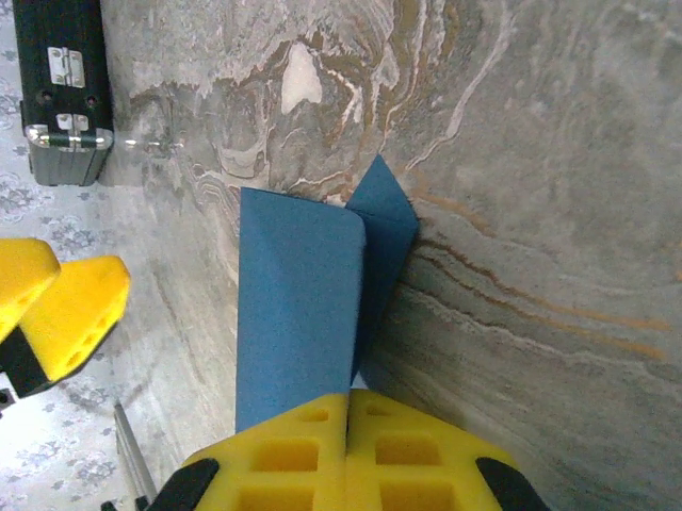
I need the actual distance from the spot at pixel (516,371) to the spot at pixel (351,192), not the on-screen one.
5.3 centimetres
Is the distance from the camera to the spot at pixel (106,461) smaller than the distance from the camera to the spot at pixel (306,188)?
no
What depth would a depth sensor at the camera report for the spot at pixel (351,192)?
9.9 centimetres
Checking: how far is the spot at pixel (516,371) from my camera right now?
6.7 centimetres
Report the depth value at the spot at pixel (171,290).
25.6 centimetres
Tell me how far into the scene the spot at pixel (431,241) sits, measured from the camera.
8.0 centimetres
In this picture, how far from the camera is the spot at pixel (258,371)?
12.7 centimetres
